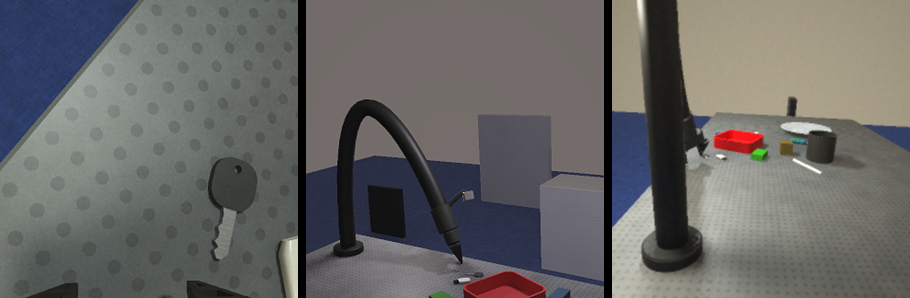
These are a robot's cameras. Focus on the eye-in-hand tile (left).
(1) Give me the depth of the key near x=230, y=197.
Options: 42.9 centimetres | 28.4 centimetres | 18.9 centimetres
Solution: 18.9 centimetres
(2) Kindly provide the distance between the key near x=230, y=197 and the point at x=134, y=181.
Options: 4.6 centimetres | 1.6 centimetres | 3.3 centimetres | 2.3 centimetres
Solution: 4.6 centimetres
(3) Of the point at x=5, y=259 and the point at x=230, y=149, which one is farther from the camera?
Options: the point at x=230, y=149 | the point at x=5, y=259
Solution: the point at x=230, y=149
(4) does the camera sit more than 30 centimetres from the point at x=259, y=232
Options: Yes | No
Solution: No
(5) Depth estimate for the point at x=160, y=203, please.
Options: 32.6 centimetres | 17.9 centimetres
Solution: 17.9 centimetres
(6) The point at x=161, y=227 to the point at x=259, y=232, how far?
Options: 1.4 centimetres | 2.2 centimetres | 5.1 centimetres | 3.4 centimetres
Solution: 5.1 centimetres
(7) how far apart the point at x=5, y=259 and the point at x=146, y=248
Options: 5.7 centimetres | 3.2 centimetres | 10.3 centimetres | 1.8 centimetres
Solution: 5.7 centimetres
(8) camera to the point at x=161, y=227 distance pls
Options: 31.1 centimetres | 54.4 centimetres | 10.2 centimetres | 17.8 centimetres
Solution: 17.8 centimetres
